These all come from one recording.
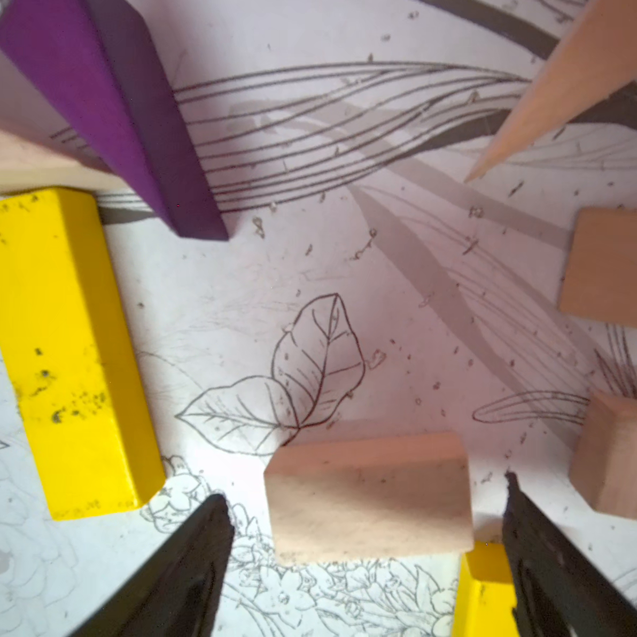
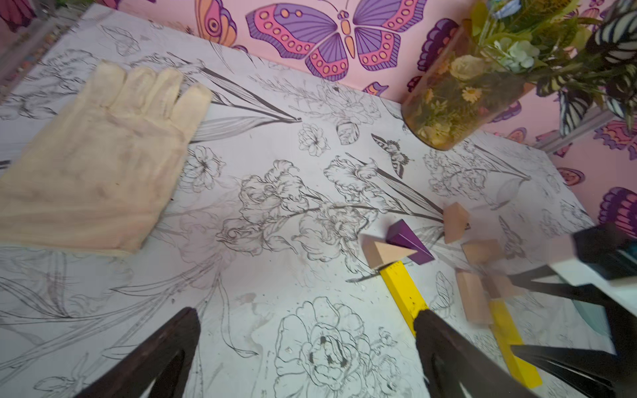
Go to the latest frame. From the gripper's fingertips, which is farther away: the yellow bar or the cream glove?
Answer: the cream glove
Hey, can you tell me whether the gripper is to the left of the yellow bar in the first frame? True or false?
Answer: false
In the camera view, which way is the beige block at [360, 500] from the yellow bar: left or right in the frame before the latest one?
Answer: right
